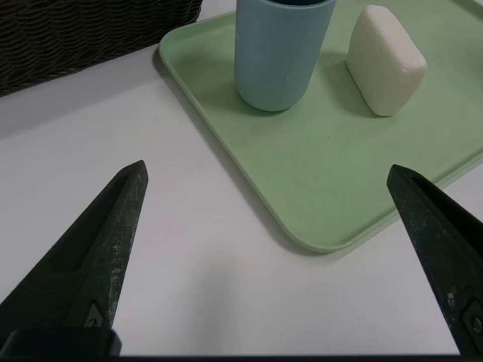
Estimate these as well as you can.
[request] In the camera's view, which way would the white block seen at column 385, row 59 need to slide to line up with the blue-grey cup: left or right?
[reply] left
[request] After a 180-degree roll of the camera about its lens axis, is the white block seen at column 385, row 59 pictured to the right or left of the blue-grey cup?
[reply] left
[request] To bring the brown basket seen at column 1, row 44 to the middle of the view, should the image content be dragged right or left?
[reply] right
